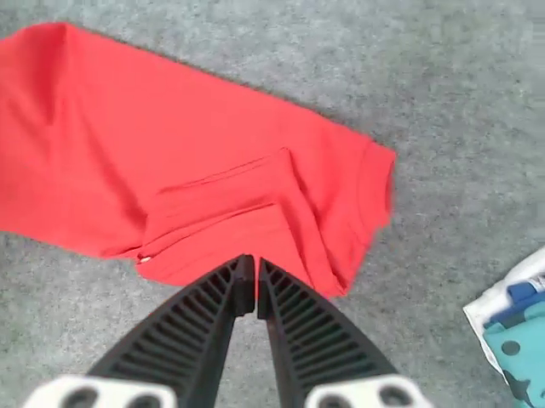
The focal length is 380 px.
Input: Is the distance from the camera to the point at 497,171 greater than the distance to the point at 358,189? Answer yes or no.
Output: Yes
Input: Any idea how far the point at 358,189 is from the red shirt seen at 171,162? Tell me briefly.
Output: It's about 13.1 centimetres.
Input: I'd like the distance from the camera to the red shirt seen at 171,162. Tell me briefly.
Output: Depth: 27.2 centimetres.
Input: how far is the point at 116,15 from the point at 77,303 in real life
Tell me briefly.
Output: Best guess: 20.6 centimetres.
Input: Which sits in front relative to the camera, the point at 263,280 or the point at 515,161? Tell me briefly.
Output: The point at 263,280 is closest.
